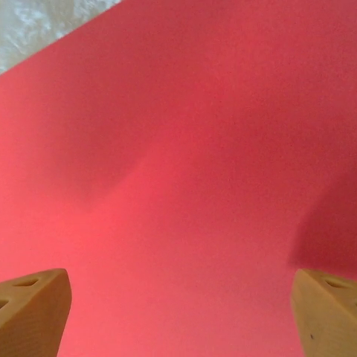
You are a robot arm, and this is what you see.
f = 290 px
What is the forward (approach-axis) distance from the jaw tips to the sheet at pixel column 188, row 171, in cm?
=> 2.5cm
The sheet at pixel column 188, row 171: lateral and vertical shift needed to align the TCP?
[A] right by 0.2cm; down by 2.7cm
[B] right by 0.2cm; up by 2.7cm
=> B
